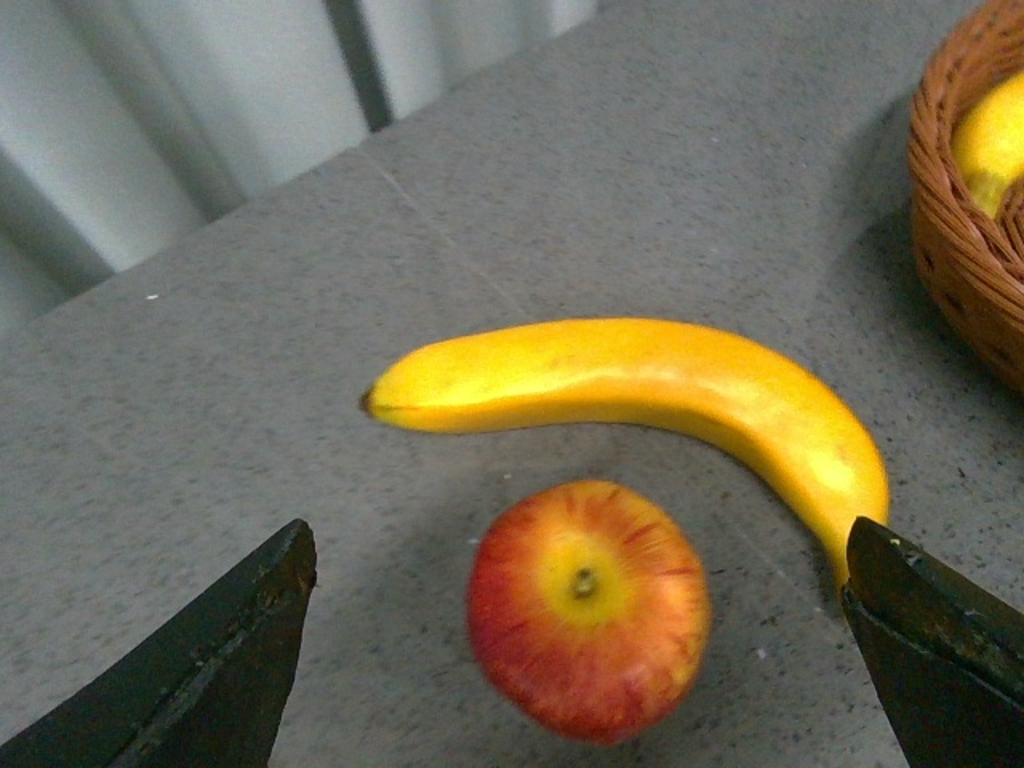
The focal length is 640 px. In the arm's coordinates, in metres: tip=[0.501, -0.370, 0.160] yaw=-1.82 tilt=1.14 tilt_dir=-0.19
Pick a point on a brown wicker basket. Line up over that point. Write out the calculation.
Brown wicker basket: at (968, 255)
Where the gripper would land: (571, 629)
Offset right in the picture ≈ 0.133 m
Offset up in the picture ≈ 0.114 m
Picture right, in the arm's axes = (cos(yaw), sin(yaw)) = (cos(-1.82), sin(-1.82)) = (-0.247, -0.969)
Picture up, in the arm's axes = (-sin(yaw), cos(yaw)) = (0.969, -0.247)
Move = offset right × picture right + offset up × picture up = 0.133 × (-0.247, -0.969) + 0.114 × (0.969, -0.247) = (0.078, -0.157) m
Target = tip + move = (0.501, -0.370) + (0.078, -0.157) = (0.579, -0.527) m
Length of the move = √(0.078² + (-0.157)²) = 0.175 m
Lined up before moving (within 0.02 m)? 0.175 ≥ 0.02, so no
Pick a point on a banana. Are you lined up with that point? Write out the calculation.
Banana: at (701, 383)
Where the gripper would land: (571, 629)
Offset right in the picture ≈ 0.046 m
Offset up in the picture ≈ 0.084 m
Picture right, in the arm's axes = (cos(yaw), sin(yaw)) = (cos(-1.82), sin(-1.82)) = (-0.247, -0.969)
Picture up, in the arm's axes = (-sin(yaw), cos(yaw)) = (0.969, -0.247)
Move = offset right × picture right + offset up × picture up = 0.046 × (-0.247, -0.969) + 0.084 × (0.969, -0.247) = (0.070, -0.065) m
Target = tip + move = (0.501, -0.370) + (0.070, -0.065) = (0.571, -0.435) m
Length of the move = √(0.070² + (-0.065)²) = 0.096 m
Lined up (within 0.02 m)? 0.096 ≥ 0.02, so no
